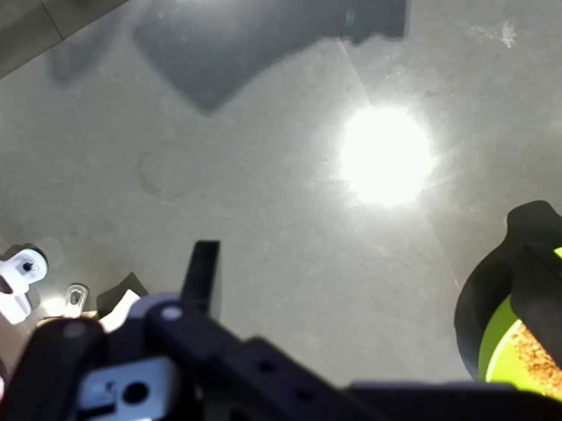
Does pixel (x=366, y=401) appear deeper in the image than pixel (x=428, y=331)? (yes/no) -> no
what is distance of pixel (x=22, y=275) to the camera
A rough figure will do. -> 51 centimeters
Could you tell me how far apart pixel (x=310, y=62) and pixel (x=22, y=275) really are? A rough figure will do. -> 33 centimeters
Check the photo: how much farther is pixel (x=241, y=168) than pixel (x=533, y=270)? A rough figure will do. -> 34 centimeters
